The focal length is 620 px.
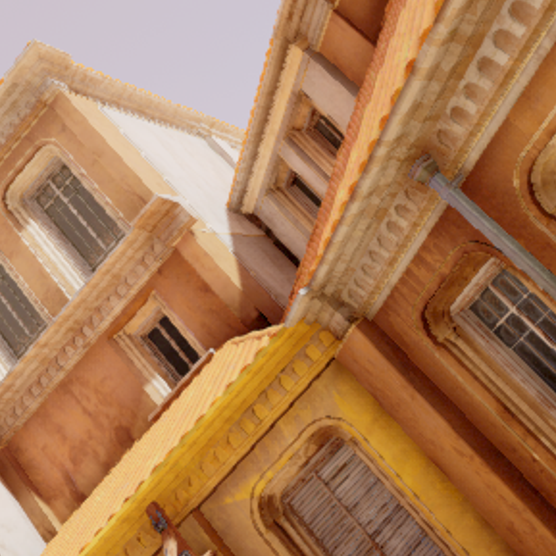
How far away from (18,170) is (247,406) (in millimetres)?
7309

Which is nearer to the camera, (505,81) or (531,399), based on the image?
(505,81)

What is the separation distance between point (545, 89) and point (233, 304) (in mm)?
7180

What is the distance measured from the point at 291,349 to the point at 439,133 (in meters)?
3.53

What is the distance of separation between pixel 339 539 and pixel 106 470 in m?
5.22

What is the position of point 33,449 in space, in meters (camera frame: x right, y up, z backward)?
(-4.11, -2.83, -12.45)

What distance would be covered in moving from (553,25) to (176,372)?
931cm

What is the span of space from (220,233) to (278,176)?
5.30 ft

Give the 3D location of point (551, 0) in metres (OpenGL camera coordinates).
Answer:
(1.80, 1.83, -3.61)

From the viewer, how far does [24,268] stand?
40.7 feet

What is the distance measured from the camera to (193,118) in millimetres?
16307

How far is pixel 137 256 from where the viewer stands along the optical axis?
1127 centimetres

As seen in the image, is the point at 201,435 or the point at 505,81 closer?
the point at 505,81

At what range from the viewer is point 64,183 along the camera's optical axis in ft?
41.3

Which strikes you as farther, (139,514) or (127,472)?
(127,472)

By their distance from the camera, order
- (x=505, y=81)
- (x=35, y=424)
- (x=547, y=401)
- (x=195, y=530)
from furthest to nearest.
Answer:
1. (x=35, y=424)
2. (x=195, y=530)
3. (x=547, y=401)
4. (x=505, y=81)

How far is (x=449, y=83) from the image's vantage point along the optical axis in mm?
4484

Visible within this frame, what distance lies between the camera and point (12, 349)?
13.1 metres

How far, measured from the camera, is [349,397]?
24.8 ft

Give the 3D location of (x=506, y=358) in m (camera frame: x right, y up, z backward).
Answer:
(2.37, -0.82, -6.27)

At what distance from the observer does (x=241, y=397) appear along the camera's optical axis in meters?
7.76

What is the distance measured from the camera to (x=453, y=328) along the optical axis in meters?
6.41

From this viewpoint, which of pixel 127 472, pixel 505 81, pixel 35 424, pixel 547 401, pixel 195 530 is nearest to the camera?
pixel 505 81
